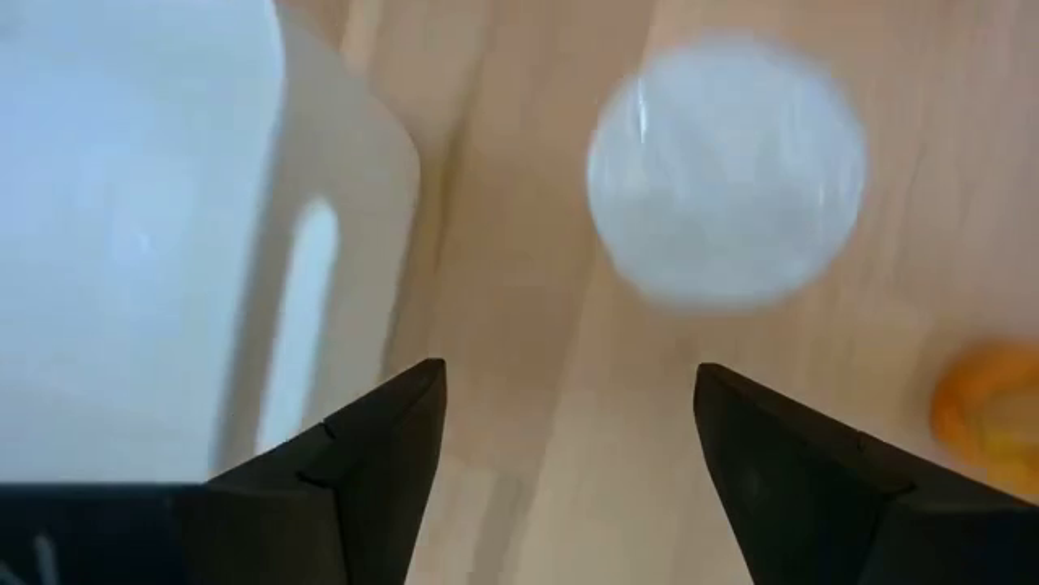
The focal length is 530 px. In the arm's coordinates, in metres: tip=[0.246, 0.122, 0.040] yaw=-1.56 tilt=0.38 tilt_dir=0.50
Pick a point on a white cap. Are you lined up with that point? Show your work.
White cap: pixel (726, 171)
Spot straight below the gripper: (588, 360)
Offset right in the image ≈ 0.027 m
Offset up in the image ≈ 0.040 m
Image right, in the arm's axes = (cos(yaw), sin(yaw)) = (cos(-1.56), sin(-1.56)) = (0.011, -1.000)
Image up, in the arm's axes = (-sin(yaw), cos(yaw)) = (1.000, 0.011)
Move = offset right × image right + offset up × image up = 0.027 × (0.011, -1.000) + 0.040 × (1.000, 0.011) = (0.040, -0.027) m
Target = tip + move = (0.246, 0.122) + (0.040, -0.027) = (0.286, 0.095) m
Distance to move = √(0.040² + (-0.027)²) = 0.048 m
Lined up (within 0.02 m)? 0.048 ≥ 0.02, so no
